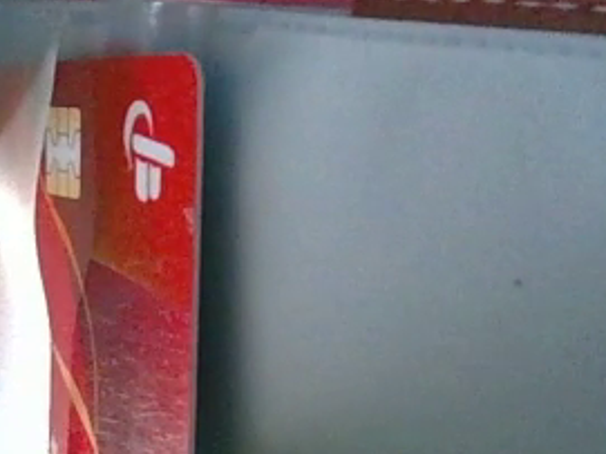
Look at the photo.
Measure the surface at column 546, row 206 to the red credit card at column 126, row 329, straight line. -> I'd say 5.1cm.
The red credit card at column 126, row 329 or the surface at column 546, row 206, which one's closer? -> Looks like the surface at column 546, row 206.
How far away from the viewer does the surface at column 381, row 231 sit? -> It's 8.6cm away.
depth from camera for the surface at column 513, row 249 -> Its depth is about 7.8cm.
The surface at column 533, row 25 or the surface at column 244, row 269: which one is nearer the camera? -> Should be the surface at column 533, row 25.
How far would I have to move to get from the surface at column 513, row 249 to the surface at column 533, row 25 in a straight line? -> approx 1.9cm
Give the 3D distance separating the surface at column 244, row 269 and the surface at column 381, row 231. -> Approximately 1.8cm.
